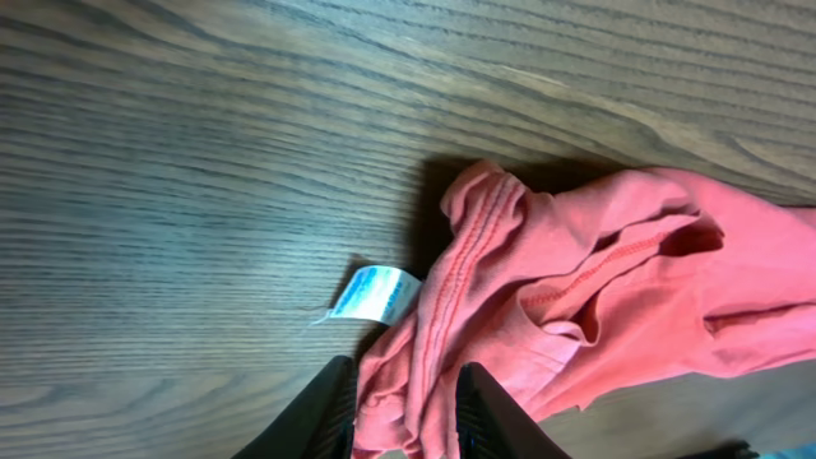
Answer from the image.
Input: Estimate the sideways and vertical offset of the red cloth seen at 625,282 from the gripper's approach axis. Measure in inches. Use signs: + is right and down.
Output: [4.3, 1.7]
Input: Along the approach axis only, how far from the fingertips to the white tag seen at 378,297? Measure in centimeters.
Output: 9.1
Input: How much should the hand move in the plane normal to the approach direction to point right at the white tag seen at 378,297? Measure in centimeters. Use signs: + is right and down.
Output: [-1.4, 4.2]
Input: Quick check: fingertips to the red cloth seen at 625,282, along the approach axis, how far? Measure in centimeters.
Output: 10.6
